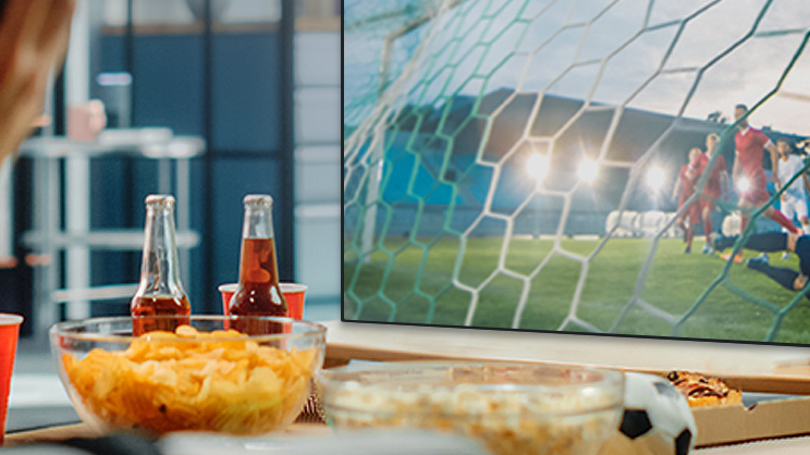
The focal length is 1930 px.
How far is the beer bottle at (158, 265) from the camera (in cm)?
201.4
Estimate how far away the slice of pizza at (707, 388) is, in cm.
199.9
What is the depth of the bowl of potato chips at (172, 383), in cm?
168.5
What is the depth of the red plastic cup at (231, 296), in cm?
234.7
